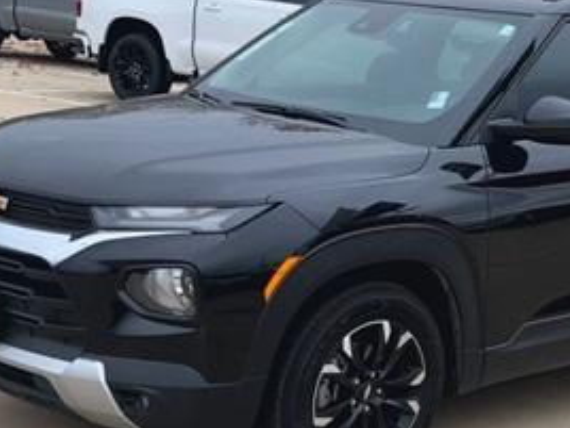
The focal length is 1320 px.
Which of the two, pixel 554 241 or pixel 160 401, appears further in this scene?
pixel 554 241

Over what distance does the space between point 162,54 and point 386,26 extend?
33.1 feet

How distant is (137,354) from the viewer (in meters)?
3.98

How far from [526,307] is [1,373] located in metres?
1.86

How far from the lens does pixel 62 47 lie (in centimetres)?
2115

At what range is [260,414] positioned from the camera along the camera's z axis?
420cm

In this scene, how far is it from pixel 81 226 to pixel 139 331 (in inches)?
14.5

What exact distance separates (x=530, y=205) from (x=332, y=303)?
0.93 metres

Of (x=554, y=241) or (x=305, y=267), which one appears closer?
(x=305, y=267)

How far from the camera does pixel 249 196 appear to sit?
4.05 m

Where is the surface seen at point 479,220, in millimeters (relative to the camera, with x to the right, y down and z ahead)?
(674, 22, 4536)

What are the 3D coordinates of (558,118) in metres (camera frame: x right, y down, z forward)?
(0.94, -0.33, 4.49)

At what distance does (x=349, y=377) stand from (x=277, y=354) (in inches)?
12.6

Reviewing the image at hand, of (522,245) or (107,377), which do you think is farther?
(522,245)

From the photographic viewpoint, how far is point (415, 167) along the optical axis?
4443mm

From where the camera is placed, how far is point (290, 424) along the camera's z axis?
4184 millimetres

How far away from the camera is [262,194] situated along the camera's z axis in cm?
407

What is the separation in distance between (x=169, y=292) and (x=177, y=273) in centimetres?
7

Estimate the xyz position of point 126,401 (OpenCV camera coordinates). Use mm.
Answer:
(-470, 558, 3971)

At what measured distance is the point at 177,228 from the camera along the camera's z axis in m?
3.99

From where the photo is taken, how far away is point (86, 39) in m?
16.1
